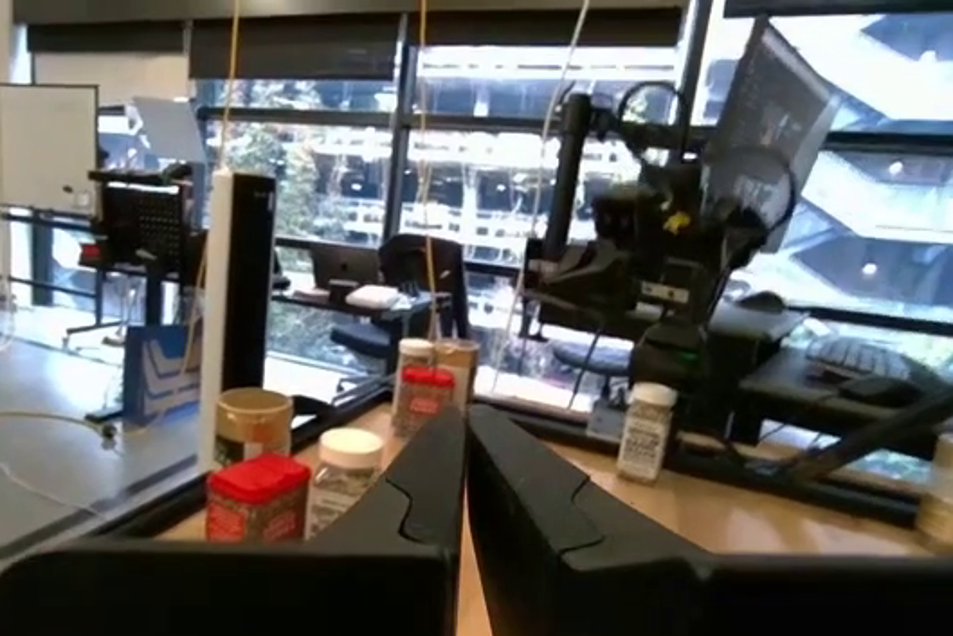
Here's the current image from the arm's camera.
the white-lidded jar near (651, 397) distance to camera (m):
0.645
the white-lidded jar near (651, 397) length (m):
0.107
